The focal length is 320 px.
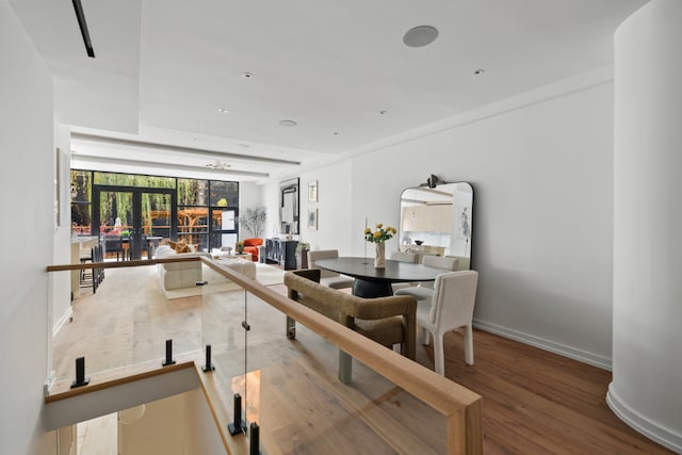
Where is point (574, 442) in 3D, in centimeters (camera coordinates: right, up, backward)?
(139, -128, -190)

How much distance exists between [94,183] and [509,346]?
419 inches

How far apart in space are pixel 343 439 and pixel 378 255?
2.66 metres

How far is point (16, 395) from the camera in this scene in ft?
6.39

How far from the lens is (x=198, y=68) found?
2912 millimetres

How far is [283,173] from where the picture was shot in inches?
372

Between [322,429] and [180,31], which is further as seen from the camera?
[180,31]

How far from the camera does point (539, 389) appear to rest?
2.49 m

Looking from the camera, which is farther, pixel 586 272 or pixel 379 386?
pixel 586 272

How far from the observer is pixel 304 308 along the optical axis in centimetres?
119

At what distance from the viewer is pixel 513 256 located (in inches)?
140

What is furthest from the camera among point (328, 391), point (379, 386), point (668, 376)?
point (668, 376)

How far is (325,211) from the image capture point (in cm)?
741

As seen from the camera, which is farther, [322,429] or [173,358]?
[173,358]

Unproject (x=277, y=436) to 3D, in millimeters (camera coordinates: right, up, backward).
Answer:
(-303, -998, -1530)

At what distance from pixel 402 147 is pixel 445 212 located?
4.49 feet

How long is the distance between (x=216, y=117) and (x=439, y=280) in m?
3.54

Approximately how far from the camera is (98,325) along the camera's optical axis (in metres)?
3.58

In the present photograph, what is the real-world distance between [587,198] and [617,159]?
2.48ft

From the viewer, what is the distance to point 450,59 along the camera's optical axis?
2754 millimetres

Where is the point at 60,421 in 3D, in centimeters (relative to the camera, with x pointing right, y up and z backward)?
(-230, -159, -262)

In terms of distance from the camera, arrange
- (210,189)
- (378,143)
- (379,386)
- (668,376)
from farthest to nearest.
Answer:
1. (210,189)
2. (378,143)
3. (668,376)
4. (379,386)

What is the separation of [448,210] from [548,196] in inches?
45.8
